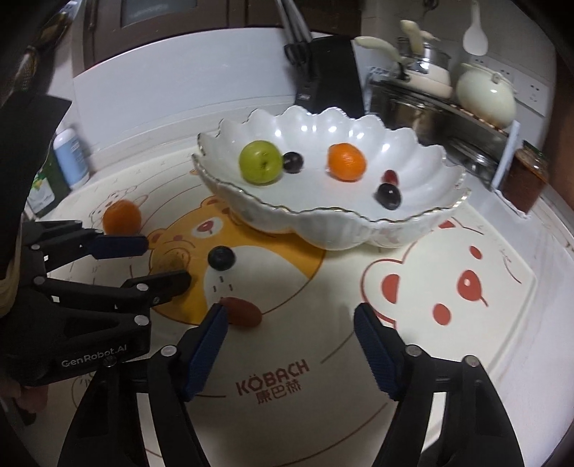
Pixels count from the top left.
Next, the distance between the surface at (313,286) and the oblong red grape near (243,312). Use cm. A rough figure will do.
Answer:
around 6 cm
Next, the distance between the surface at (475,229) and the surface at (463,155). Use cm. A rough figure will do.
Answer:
around 31 cm
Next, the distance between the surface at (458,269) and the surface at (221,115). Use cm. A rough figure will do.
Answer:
around 51 cm
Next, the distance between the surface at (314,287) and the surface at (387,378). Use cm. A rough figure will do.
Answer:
around 10 cm
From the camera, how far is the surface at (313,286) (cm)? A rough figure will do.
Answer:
around 16 cm
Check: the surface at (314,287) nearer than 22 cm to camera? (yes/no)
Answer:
yes
